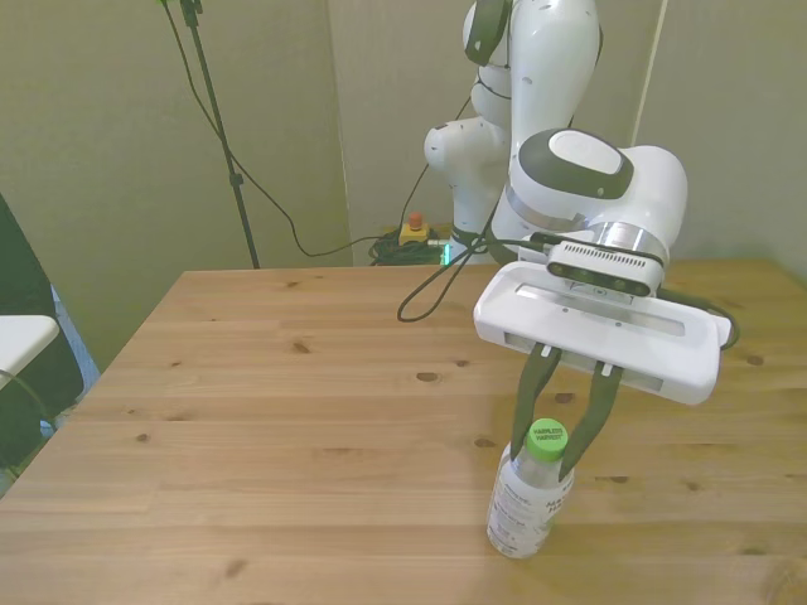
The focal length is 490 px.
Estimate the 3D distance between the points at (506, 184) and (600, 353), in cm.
20.5
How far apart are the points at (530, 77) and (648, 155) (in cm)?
18.6
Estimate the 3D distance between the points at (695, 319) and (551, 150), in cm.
19.5
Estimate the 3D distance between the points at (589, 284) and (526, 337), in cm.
7.1
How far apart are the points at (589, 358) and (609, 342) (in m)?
0.027
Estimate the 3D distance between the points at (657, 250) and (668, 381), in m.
0.121
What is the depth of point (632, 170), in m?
0.467
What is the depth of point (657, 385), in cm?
40.1
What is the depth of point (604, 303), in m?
0.429
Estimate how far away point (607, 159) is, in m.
0.458
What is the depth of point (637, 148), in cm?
50.1
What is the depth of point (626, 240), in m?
0.430
